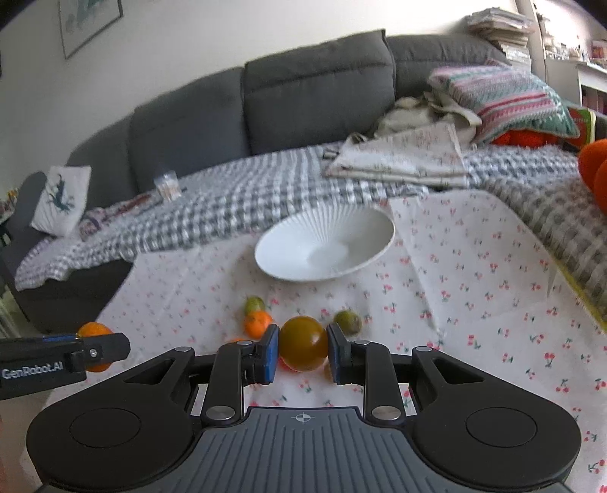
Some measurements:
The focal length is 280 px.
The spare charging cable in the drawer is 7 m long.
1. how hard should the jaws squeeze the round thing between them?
Just enough to keep it from slipping, since too much force could split the skin.
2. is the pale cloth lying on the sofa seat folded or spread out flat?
folded
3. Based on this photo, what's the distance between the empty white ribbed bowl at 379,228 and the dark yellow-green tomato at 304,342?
roughly 32.9 cm
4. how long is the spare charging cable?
7 m
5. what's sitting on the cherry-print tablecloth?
white bowl, small round tomatoes
